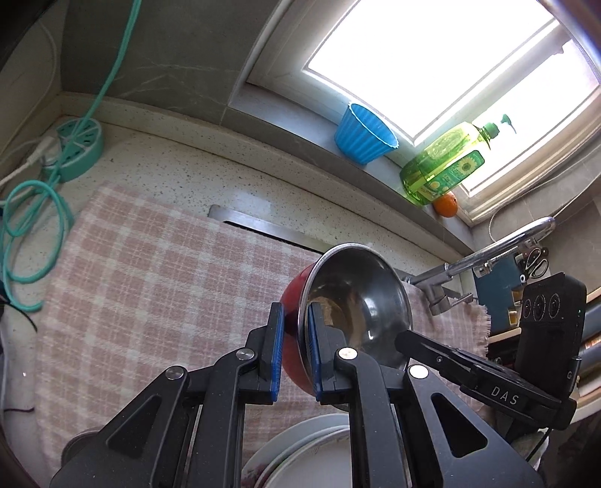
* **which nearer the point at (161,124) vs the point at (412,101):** the point at (161,124)
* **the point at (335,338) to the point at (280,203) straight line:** 0.29 m
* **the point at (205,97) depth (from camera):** 0.26 m
